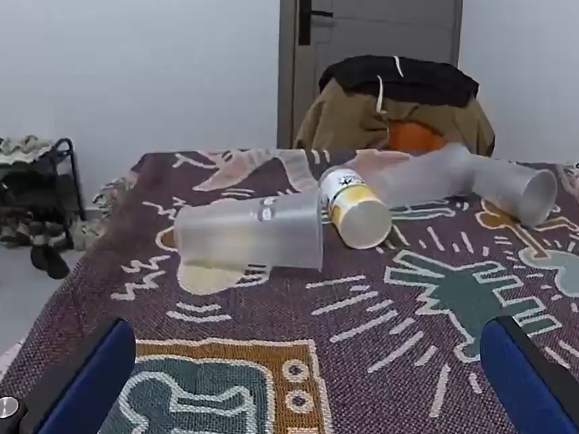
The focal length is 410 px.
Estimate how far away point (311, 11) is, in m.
1.751
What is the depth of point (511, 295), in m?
0.396
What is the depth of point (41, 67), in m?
1.630
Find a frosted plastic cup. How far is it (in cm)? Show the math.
Location: (281, 232)
Opposite edges: (248, 199), (248, 264)
Apparent span = 264 - 199 = 65 px
Physical span ~ 6.7 cm
Distance from the camera = focal length * physical span / apparent span = 410 * 6.7 / 65 = 42.3 cm
